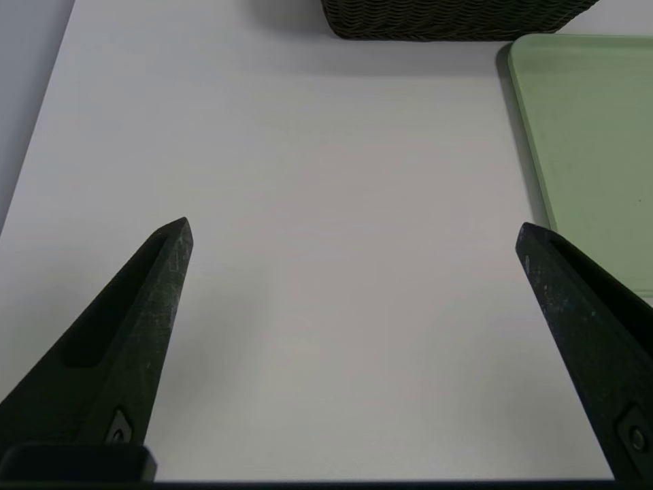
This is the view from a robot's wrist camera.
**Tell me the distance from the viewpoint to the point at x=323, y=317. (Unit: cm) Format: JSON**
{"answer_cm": 31.1}

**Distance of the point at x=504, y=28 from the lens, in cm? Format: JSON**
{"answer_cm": 41.6}

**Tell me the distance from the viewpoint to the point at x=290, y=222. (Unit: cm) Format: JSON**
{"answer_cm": 34.1}

